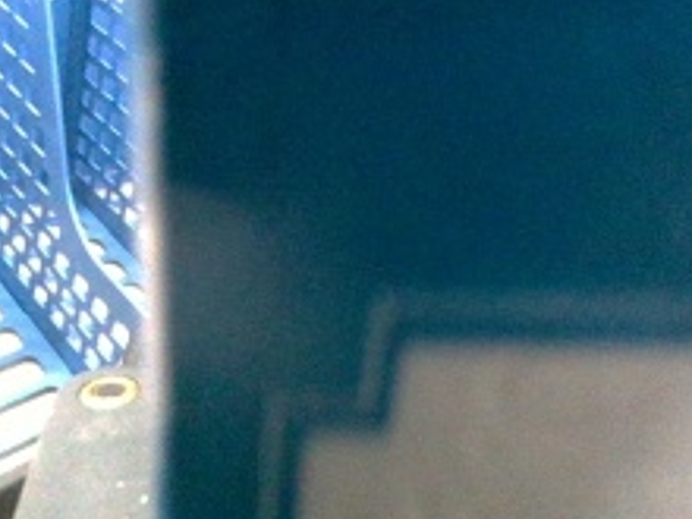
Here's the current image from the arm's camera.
<question>Quick one: depth of the spot at pixel [20, 253], in inches? No need to be exact.</question>
<answer>The spot at pixel [20, 253] sits about 14 in away.</answer>
<question>How far is the spot at pixel [23, 174] from where the picture was taken, in inches? No need to be exact.</question>
<answer>Close to 13 in.</answer>
<question>camera to the spot at pixel [80, 360] distance pls
(Unit: inches) No need to be exact.</question>
<answer>That's 13 in.</answer>
<question>Is the spot at pixel [11, 202] nearer than 10 in to the camera or not?</question>
<answer>No</answer>
<question>Depth to the spot at pixel [29, 316], please. (Unit: inches) No need to be exact.</question>
<answer>Approximately 15 in.</answer>
<question>Tell me the distance between the spot at pixel [80, 360] and the spot at pixel [20, 265]. (Unit: inches) No need to be exact.</question>
<answer>Looks like 3 in.</answer>
